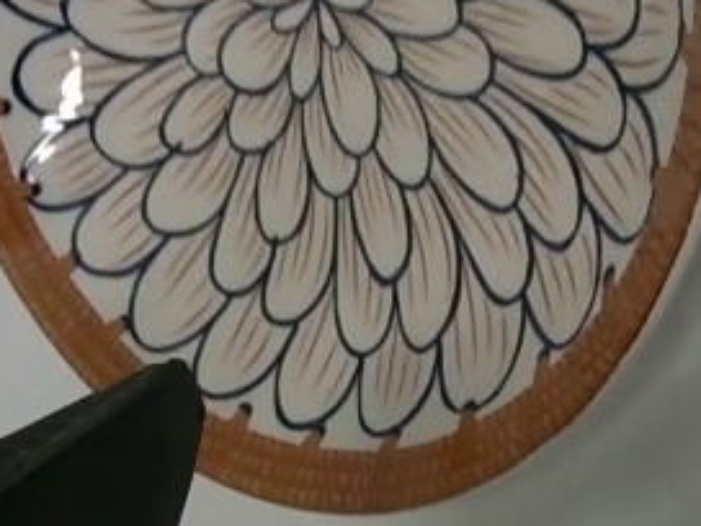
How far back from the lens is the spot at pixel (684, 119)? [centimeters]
14.6 centimeters

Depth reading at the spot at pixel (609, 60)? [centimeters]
17.1 centimeters

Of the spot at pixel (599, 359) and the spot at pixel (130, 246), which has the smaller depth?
The spot at pixel (599, 359)

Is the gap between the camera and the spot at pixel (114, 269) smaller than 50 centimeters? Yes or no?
Yes

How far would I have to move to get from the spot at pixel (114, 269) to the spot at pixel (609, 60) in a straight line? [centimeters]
13.8 centimeters

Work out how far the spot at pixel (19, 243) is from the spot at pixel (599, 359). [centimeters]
15.8 centimeters

